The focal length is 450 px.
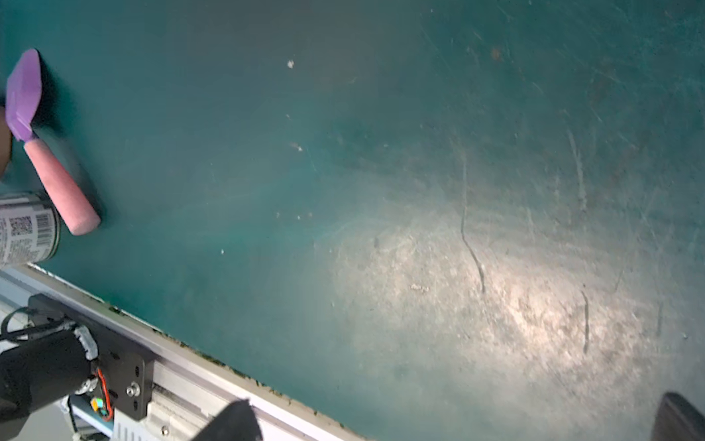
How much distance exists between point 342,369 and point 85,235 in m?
0.33

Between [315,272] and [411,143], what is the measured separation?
130mm

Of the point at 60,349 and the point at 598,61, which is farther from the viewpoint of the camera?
the point at 60,349

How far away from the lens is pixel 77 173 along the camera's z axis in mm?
531

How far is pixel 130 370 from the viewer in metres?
0.51

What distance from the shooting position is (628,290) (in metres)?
0.25

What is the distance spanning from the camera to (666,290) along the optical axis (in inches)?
9.23

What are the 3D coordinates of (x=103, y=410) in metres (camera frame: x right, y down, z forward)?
(-0.256, 0.186, 0.553)

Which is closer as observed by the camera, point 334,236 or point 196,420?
point 334,236

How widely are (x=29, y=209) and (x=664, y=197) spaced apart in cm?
59.7

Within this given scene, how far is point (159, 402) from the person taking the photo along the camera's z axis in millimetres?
504

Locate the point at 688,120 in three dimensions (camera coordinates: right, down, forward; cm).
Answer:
(18.8, -5.2, 21.5)

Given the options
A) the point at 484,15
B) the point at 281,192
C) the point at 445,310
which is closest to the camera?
the point at 484,15

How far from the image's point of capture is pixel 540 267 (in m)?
0.27

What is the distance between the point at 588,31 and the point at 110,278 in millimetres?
503

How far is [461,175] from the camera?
0.29 meters

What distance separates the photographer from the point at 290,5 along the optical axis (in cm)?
35.3

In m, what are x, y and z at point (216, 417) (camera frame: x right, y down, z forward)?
(-0.025, 0.035, 0.096)

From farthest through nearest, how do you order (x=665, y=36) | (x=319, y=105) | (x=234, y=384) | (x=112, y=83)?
(x=112, y=83), (x=234, y=384), (x=319, y=105), (x=665, y=36)

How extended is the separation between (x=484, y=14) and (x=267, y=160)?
207 mm

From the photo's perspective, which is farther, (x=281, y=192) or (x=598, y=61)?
(x=281, y=192)

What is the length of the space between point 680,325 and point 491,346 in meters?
0.12

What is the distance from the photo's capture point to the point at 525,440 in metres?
0.30
